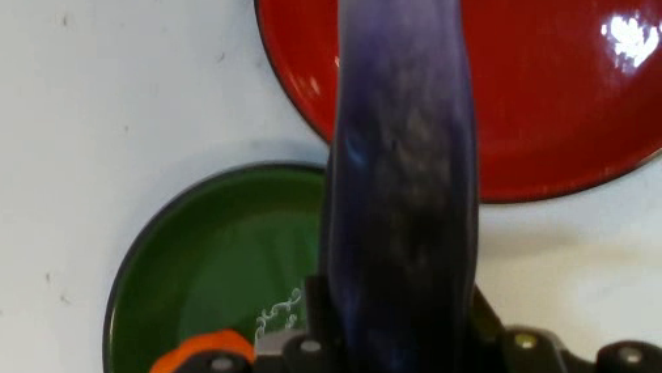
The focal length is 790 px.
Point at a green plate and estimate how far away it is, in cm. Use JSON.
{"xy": [224, 257], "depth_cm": 46.5}
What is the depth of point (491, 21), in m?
0.410
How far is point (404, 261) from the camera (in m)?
0.144
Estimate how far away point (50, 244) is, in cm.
52.1
